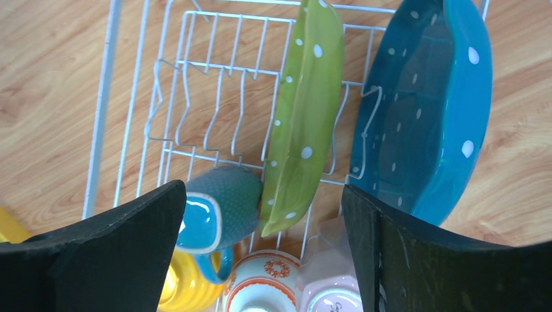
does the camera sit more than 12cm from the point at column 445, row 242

No.

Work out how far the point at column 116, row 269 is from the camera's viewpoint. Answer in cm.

8.6

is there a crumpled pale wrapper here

No.

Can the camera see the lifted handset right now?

No.

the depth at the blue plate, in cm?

17.8

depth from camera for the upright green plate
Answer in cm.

14.4

